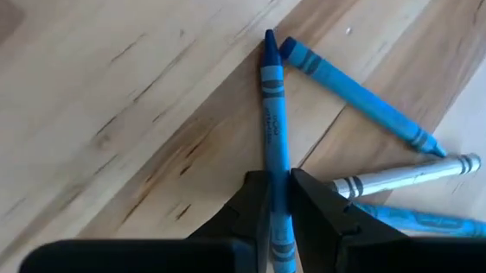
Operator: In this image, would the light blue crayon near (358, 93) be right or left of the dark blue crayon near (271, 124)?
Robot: Right.
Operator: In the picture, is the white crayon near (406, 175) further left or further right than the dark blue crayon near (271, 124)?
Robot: Right.
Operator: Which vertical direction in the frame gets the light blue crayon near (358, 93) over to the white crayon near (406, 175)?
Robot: Down.
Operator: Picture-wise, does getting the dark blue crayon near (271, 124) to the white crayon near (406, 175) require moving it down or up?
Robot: Down.
